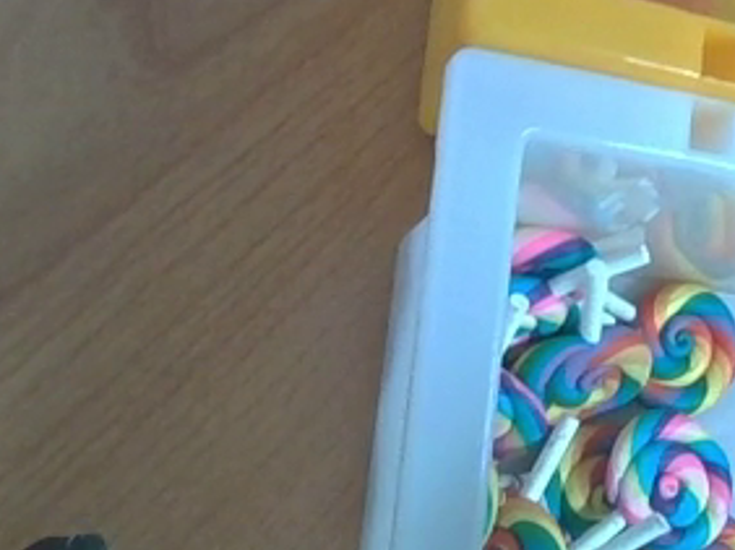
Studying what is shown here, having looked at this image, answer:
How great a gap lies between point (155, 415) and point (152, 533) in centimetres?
2.0

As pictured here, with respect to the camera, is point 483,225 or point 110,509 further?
point 110,509

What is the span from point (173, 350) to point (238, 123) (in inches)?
1.73

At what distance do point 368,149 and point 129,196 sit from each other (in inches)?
1.79

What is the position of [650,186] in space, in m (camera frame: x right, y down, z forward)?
(0.039, -0.012, 0.138)

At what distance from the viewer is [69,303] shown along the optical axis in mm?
188

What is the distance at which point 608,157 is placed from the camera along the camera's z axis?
126 millimetres

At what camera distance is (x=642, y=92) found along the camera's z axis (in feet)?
0.413

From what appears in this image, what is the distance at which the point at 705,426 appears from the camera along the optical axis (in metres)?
0.200

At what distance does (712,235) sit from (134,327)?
0.103 meters

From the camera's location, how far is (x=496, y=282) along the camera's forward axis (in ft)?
0.394

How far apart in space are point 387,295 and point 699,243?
0.199 ft

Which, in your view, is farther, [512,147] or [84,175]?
[84,175]

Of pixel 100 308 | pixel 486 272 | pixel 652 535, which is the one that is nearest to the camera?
pixel 486 272

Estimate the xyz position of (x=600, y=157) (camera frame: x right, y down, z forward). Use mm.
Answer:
(30, -15, 127)

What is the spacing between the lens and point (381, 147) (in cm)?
20.1

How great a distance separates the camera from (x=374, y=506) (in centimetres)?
18.8

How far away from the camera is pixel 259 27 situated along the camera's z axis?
200mm

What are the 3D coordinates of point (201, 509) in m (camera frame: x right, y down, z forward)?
(-0.029, 0.041, 0.188)

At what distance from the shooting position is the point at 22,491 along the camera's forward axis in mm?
183

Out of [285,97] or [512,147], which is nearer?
[512,147]

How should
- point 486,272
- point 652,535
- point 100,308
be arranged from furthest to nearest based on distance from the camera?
1. point 100,308
2. point 652,535
3. point 486,272
